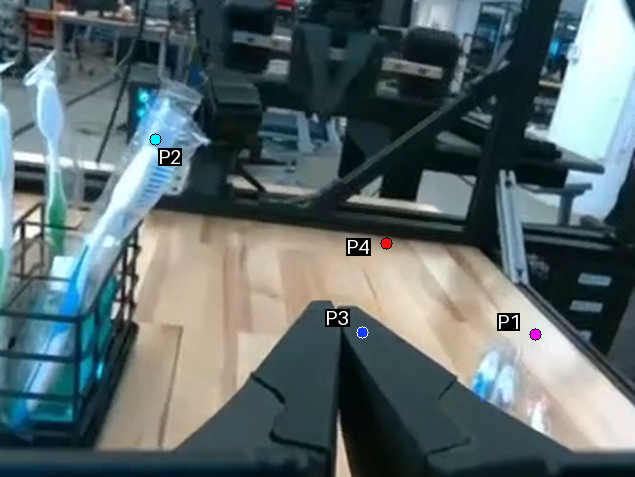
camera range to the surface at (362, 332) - 9.4 centimetres
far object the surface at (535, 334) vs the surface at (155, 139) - The surface at (535, 334)
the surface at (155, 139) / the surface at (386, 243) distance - 61.5 centimetres
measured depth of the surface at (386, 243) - 89.0 centimetres
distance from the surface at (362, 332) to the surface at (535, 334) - 64.3 centimetres
